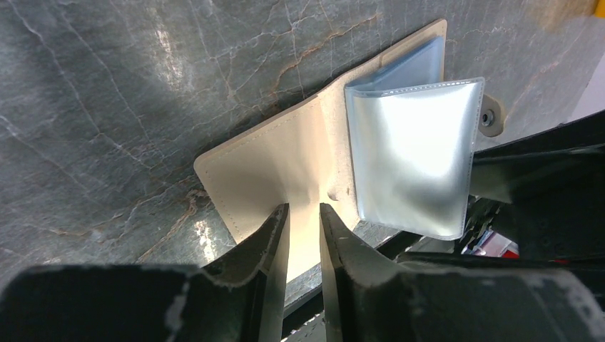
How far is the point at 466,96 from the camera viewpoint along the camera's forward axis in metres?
0.14

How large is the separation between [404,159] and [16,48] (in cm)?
14.8

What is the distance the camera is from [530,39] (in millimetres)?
269

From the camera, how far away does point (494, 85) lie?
10.32 inches

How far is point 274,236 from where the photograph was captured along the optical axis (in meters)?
0.10

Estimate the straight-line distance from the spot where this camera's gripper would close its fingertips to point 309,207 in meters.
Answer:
0.02

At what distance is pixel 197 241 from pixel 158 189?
0.03 metres

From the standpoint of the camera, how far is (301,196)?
0.16m

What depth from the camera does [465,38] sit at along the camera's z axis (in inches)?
7.82

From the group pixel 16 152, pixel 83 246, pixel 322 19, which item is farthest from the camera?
pixel 322 19

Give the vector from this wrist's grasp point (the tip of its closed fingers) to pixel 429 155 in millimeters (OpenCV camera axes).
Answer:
(63, -27, 5)

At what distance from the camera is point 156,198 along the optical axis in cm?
11.2

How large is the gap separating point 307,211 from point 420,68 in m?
0.10

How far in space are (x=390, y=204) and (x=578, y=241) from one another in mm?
92

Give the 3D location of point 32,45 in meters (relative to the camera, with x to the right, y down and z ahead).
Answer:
(-0.067, -0.031, 0.074)

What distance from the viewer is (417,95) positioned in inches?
5.50

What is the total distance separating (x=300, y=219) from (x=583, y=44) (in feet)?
1.49

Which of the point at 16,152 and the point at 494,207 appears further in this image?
the point at 494,207

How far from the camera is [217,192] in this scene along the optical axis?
0.13m

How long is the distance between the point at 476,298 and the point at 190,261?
0.419 feet

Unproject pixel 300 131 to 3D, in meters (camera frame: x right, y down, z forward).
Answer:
(-0.003, -0.018, 0.138)

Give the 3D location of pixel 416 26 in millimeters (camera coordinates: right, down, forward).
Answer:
(57, -77, 163)

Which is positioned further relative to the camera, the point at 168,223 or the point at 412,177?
the point at 412,177

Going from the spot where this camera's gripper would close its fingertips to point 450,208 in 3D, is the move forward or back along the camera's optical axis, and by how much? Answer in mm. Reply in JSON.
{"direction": "forward", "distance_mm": 19}

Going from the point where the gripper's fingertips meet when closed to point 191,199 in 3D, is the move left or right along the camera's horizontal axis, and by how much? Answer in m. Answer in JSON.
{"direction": "left", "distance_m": 0.044}

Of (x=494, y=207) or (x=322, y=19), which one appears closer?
(x=322, y=19)

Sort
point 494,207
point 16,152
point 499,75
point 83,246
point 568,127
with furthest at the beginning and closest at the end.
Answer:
1. point 494,207
2. point 499,75
3. point 568,127
4. point 83,246
5. point 16,152
